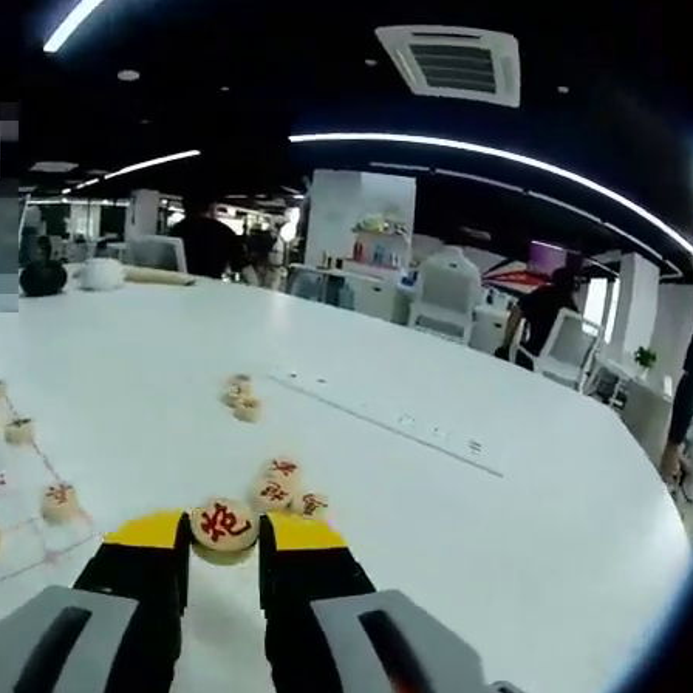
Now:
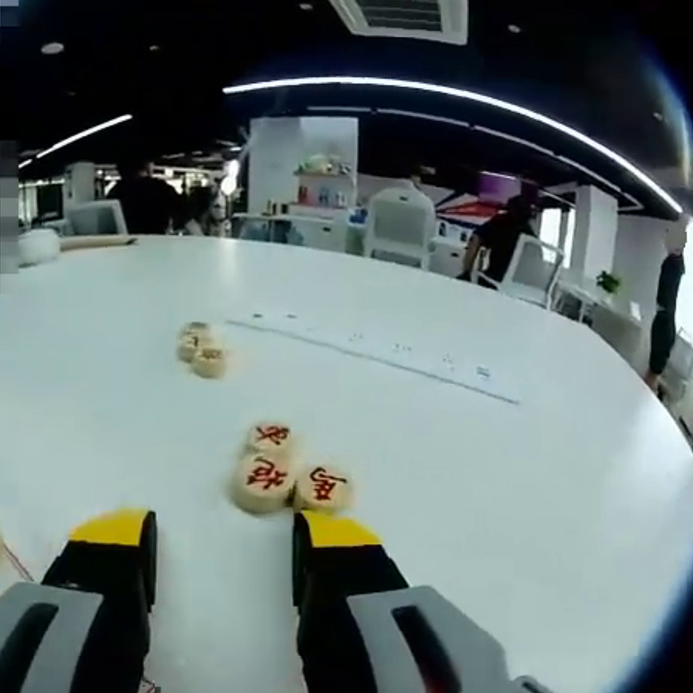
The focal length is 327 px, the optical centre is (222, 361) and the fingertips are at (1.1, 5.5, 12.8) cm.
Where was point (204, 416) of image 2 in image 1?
[237, 450]
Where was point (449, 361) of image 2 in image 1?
[445, 432]
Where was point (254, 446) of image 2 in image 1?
[269, 474]
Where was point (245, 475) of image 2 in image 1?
[258, 492]
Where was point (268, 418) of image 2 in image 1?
[284, 456]
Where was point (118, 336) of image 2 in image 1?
[174, 374]
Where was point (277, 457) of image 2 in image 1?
[283, 483]
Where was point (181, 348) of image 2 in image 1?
[225, 396]
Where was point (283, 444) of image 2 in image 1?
[290, 476]
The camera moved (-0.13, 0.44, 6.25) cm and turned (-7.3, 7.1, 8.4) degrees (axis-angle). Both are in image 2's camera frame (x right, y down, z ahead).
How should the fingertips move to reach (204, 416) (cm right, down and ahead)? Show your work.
Match in image 1: (237, 450)
Lens distortion: too large to triangulate
Depth by eye ≈ 18.8 cm
Right of the camera = (x − centre x) × depth ÷ focal length = (204 − 222) × 18.8 ÷ 327 = -1.0 cm
Down from the camera = (y − centre y) × depth ÷ focal length = (416 − 361) × 18.8 ÷ 327 = 3.2 cm
From the fingertips = (right, down, depth) − fingertips = (-1.0, 3.2, 18.8) − (1.1, 5.5, 12.8) = (-2.1, -2.3, 6.0) cm
Between the fingers? no
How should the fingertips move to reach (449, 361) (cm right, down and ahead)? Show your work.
Match in image 1: (445, 432)
Lens distortion: too large to triangulate
Depth by eye ≈ 25.1 cm
Right of the camera ≈ 21.0 cm
Down from the camera ≈ 0.0 cm
From the fingertips = (right, down, depth) − fingertips = (21.0, 0.0, 25.1) − (1.1, 5.5, 12.8) = (19.9, -5.5, 12.3) cm
Between the fingers? no
